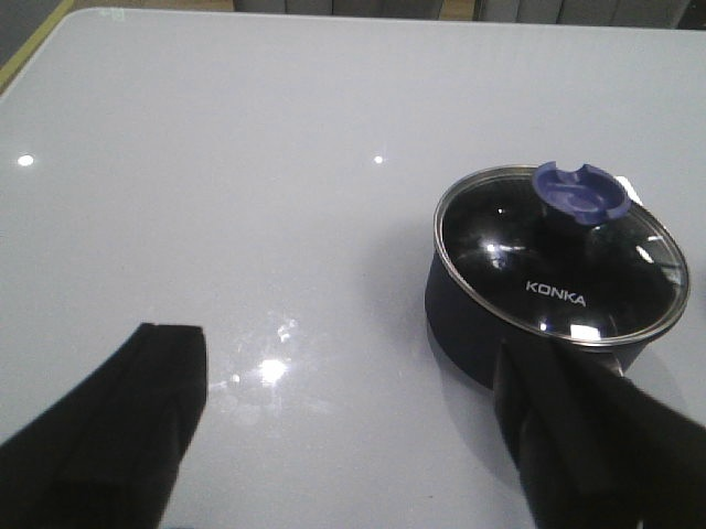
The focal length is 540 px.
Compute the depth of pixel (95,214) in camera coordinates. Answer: 49.7 cm
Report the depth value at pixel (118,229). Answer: 48.6 cm
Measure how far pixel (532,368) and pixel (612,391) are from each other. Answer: 1.5 cm
